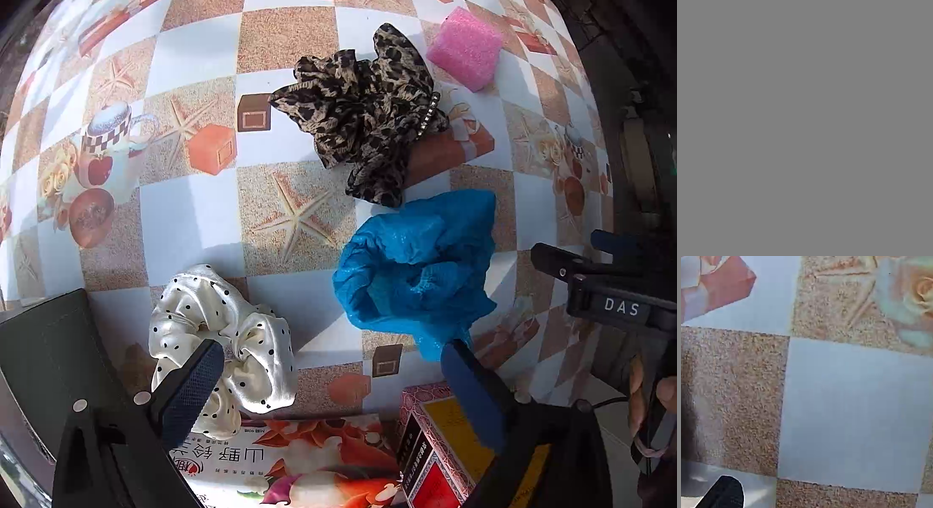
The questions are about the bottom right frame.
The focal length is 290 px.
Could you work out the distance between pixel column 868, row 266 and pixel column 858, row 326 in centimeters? About 2.4 centimeters.
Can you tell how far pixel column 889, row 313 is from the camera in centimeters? About 11.0 centimeters.
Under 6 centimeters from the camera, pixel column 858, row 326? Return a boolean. False
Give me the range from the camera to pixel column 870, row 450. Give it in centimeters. About 11.9 centimeters.
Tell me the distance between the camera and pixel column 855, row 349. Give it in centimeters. About 11.4 centimeters.
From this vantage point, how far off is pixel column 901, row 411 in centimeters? About 11.5 centimeters.
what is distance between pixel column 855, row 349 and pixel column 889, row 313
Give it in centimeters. About 2.0 centimeters.
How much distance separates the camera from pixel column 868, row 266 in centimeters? About 10.8 centimeters.
